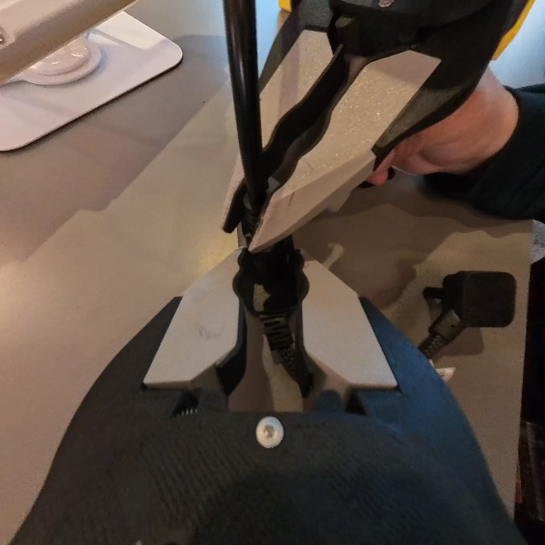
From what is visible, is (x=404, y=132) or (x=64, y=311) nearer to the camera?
(x=404, y=132)

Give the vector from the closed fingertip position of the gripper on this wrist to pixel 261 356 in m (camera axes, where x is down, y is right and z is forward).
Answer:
(0.072, -0.007, 0.002)

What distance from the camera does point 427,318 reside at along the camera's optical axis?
0.170 meters

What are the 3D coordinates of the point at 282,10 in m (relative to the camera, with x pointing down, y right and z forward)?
(-0.368, 0.015, 0.321)

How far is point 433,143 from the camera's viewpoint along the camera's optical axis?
5.36 inches

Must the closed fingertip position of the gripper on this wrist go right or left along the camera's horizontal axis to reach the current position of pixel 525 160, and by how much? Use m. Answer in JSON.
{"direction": "right", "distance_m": 0.183}

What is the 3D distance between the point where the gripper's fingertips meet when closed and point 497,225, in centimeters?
21.0

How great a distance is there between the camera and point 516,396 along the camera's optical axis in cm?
15.3

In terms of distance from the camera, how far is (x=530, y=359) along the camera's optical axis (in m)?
0.248

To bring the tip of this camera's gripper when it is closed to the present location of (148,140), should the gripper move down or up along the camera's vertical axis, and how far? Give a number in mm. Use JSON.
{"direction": "up", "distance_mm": 112}

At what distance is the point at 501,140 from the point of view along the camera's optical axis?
153 mm

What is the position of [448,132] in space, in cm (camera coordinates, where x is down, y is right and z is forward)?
(-7.9, 10.0, 13.0)

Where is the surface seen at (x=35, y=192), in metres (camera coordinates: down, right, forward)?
(-0.068, -0.200, 0.193)

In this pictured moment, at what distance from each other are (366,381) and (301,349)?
2.0cm

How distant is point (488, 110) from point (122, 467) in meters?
0.219

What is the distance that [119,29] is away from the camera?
0.916ft

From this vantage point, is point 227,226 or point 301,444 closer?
point 301,444

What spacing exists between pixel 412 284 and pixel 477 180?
0.102m

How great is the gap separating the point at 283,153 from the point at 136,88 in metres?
0.244

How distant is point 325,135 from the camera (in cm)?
9.5

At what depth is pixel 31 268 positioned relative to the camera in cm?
16.9

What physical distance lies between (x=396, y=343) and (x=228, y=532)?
0.210ft

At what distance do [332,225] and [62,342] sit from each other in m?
0.213

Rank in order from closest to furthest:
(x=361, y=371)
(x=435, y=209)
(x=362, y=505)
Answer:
(x=362, y=505) → (x=361, y=371) → (x=435, y=209)

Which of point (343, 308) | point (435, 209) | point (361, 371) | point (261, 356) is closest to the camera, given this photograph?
point (361, 371)

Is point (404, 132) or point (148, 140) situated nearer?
point (404, 132)

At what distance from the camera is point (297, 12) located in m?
0.112
